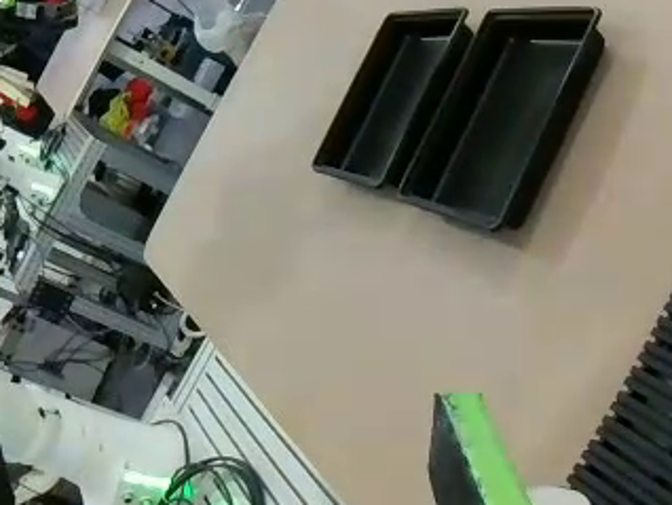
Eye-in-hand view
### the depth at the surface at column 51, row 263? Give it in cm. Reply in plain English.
About 296.4 centimetres from the camera.

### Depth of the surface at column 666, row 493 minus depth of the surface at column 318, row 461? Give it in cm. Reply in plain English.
Looks like -27.1 centimetres.

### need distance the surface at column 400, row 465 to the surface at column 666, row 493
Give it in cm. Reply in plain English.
Looks like 23.2 centimetres.

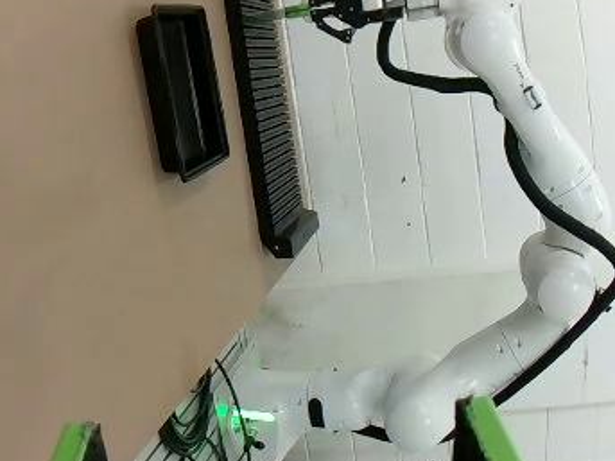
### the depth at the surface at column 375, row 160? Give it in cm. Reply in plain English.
About 213.2 centimetres from the camera.

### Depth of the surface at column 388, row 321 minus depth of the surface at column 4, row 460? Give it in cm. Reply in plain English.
Looks like 178.7 centimetres.

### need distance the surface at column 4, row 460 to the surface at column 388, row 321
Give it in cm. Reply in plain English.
Looks like 185.9 centimetres.

